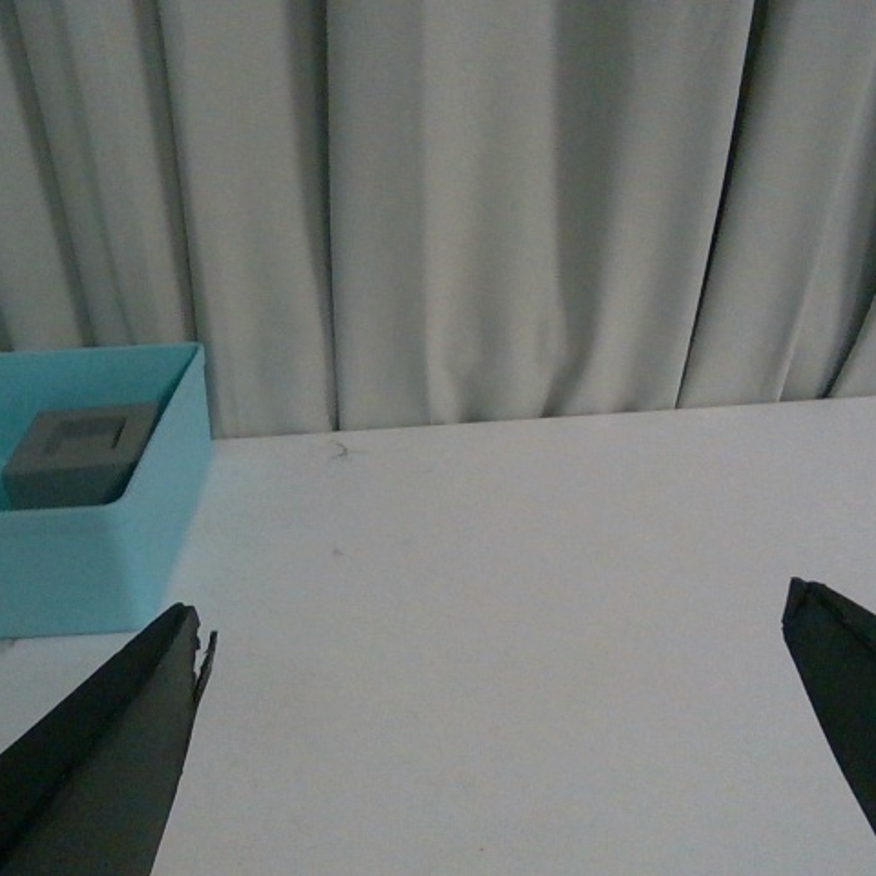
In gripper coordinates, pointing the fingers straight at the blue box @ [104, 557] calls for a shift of 18.3cm left and 19.8cm down.
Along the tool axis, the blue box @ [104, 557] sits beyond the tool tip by 25.7cm.
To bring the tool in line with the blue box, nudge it left.
